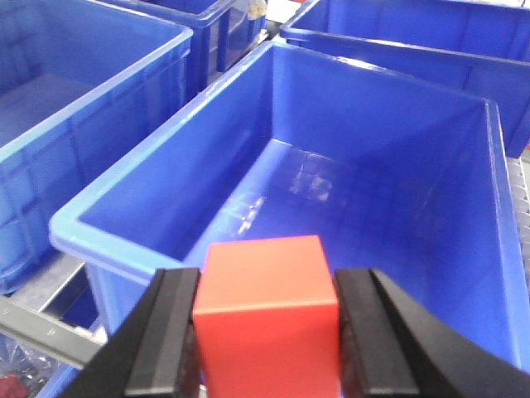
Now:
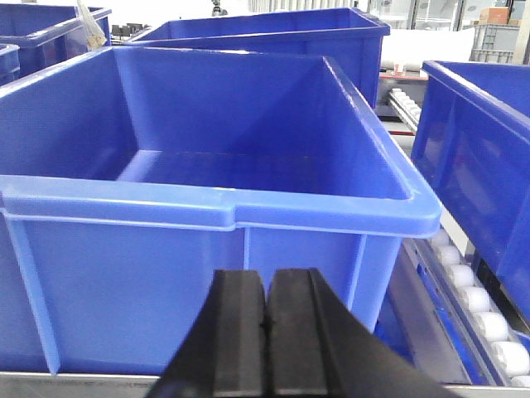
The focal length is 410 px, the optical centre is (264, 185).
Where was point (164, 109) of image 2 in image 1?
[304, 110]
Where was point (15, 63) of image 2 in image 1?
[186, 46]
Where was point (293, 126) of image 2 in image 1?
[428, 158]
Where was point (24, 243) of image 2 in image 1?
hidden
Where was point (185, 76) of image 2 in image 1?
[334, 86]
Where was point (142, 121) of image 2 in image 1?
[282, 115]
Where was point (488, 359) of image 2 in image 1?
out of view
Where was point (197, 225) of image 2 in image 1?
hidden
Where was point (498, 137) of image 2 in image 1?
out of view
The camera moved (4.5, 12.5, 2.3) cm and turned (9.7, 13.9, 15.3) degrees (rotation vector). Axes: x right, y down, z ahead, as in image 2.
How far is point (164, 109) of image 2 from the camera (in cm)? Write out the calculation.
Match in image 1: (304, 110)
Lens distortion: small
Corrected for the turn = (304, 110) rotated by (-9.7, -13.9, -15.3) degrees = (193, 185)
Parallax in y = 185 − 109 = 76 px
Pixels from centre = 185 − 185 = 0 px
Depth = (focal length × move down − pixels from centre × move ahead) ÷ parallax = (410 × 12.5 − 0 × 2.3) ÷ 76 = (5125 − 0) ÷ 76 = 5125 ÷ 76 = 67.4 cm
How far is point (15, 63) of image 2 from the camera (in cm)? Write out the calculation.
Match in image 1: (186, 46)
Lens distortion: small
Corrected for the turn = (186, 46) rotated by (-9.7, -13.9, -15.3) degrees = (54, 151)
Parallax in y = 151 − 63 = 88 px
Pixels from centre = 151 − 185 = -34 px
Depth = (focal length × move down − pixels from centre × move ahead) ÷ parallax = (410 × 12.5 − (-34) × 2.3) ÷ 88 = (5125 − (-78.2)) ÷ 88 = 5203.2 ÷ 88 = 59.1 cm
